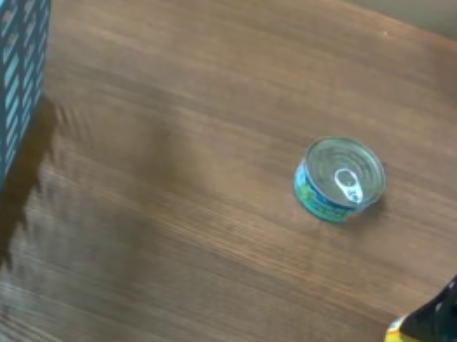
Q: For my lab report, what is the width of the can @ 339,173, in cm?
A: My estimate is 7.0 cm.
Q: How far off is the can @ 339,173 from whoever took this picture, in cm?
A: Close to 50.9 cm.
